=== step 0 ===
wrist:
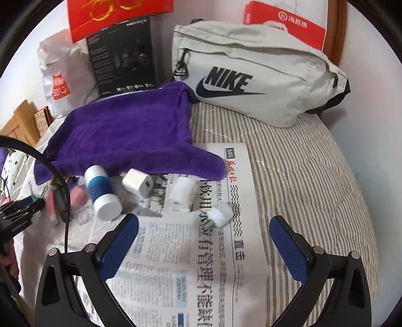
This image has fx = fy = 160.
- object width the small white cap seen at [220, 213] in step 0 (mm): 26
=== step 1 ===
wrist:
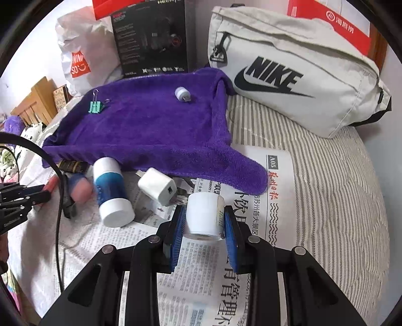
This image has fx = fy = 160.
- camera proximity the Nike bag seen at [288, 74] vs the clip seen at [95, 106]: Nike bag
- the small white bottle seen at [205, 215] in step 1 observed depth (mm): 96
